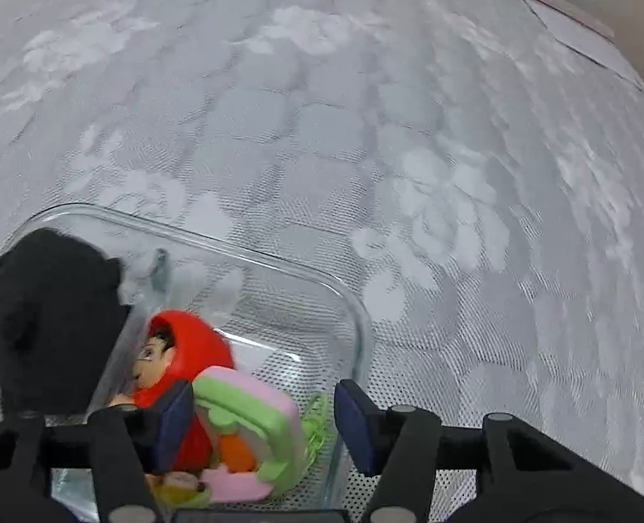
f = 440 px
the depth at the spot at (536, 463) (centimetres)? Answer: 7.4
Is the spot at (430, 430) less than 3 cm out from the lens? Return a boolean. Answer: False
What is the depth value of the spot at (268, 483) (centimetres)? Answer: 14.4
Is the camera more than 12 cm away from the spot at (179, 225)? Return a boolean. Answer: True
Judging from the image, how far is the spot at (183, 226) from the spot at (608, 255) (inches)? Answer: 15.4
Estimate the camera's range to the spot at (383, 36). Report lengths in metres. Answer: 0.502
